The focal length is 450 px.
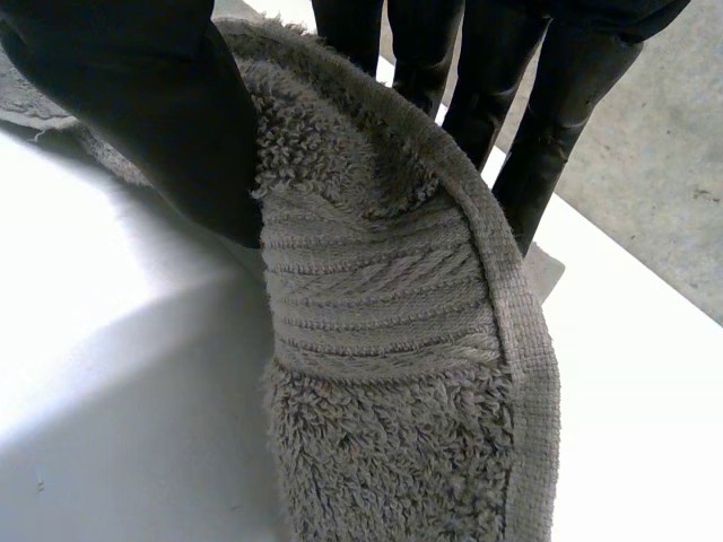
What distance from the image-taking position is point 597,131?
1.893ft

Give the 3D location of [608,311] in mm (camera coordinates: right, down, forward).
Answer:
(217, 38, 382)

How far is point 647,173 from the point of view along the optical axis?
0.563m

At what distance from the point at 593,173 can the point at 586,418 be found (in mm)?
448

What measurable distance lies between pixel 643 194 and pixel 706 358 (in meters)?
0.237

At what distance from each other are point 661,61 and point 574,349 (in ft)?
1.419

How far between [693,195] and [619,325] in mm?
297

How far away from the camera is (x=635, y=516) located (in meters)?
0.209

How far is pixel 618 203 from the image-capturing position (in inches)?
23.25

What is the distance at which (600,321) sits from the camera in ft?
1.167

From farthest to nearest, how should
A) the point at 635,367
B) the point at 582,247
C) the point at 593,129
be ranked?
the point at 593,129 → the point at 582,247 → the point at 635,367

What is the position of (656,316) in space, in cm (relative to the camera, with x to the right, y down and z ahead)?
(30.3, 5.0, 44.7)

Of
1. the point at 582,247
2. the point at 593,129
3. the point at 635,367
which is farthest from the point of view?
the point at 593,129

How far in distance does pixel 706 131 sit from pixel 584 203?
153 millimetres

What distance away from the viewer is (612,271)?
1.588ft

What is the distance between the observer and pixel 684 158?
1.772 ft

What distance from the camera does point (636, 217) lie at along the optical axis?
0.584 meters

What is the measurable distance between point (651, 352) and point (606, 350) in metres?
0.074

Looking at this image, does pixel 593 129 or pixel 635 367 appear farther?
pixel 593 129

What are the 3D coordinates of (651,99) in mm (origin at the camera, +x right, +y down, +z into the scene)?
(359, -205, 539)

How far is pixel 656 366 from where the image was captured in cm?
34.6

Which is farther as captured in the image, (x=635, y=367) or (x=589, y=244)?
(x=589, y=244)
